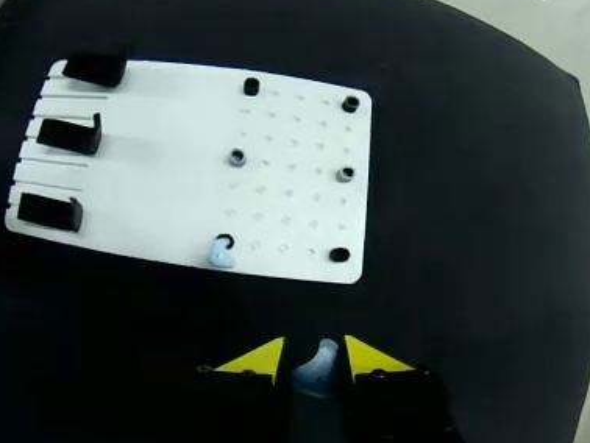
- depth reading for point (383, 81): 27.3 centimetres.
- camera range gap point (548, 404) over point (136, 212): 3.7 centimetres.
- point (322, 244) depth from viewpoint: 23.7 centimetres.
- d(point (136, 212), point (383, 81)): 23.4 centimetres.
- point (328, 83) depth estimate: 26.4 centimetres.
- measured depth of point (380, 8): 29.1 centimetres.
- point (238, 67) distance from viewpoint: 25.3 centimetres.
